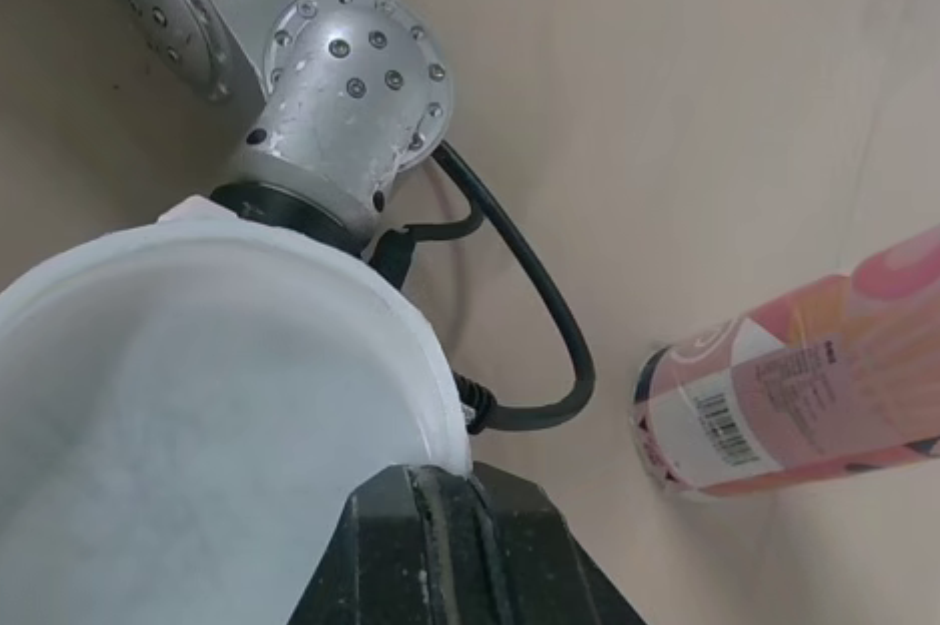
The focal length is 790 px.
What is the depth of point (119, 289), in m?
0.101
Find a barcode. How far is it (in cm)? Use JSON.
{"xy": [718, 423], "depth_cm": 26.9}
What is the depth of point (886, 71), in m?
0.432
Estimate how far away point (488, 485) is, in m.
0.079
